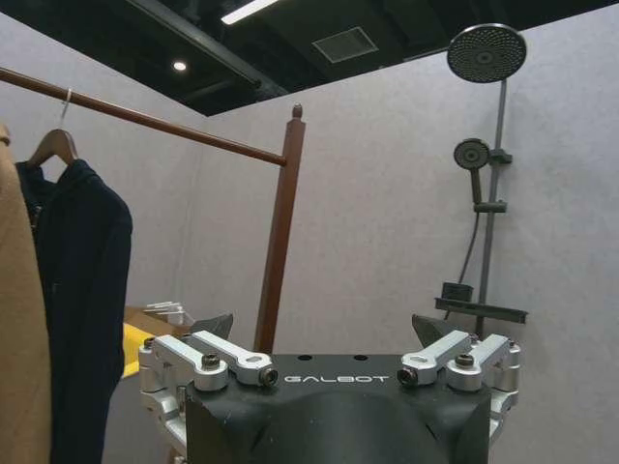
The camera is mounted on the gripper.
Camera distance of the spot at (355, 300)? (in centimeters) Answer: approx. 153.6 centimeters
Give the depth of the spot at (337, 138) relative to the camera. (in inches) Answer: approx. 65.6 inches
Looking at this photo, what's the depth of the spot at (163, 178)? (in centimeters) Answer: approx. 179.4 centimeters
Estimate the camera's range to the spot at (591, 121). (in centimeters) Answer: approx. 136.6 centimeters
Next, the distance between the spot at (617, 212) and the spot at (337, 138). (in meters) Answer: approx. 1.067 meters
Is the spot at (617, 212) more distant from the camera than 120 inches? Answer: no
